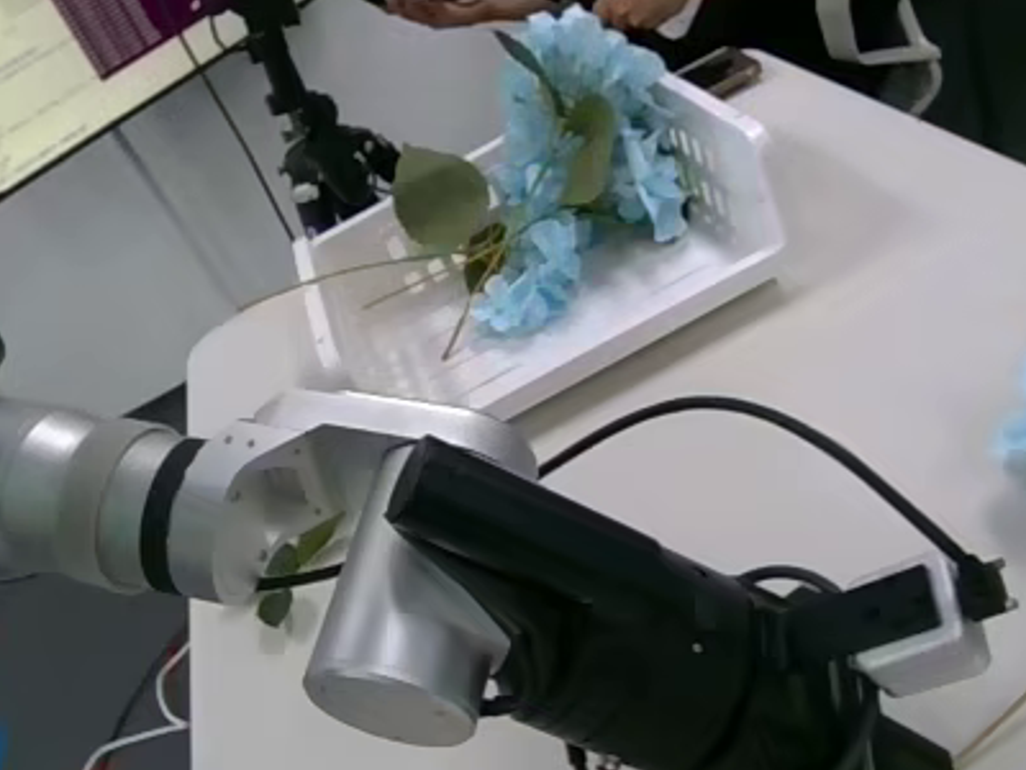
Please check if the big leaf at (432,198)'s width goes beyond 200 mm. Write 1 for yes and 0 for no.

0

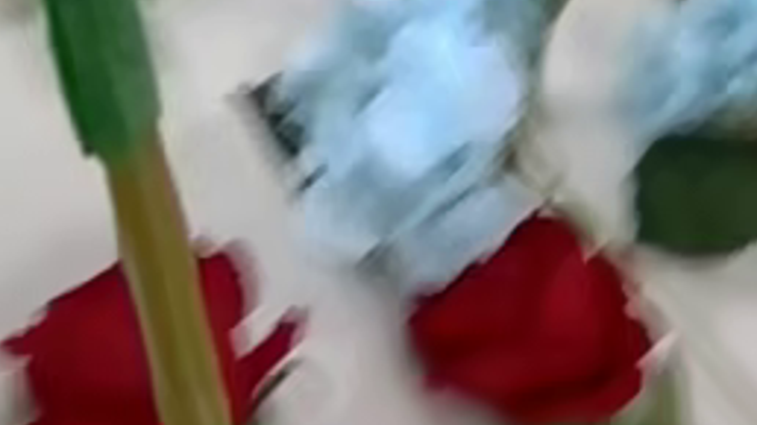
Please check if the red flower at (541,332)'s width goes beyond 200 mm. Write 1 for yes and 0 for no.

0

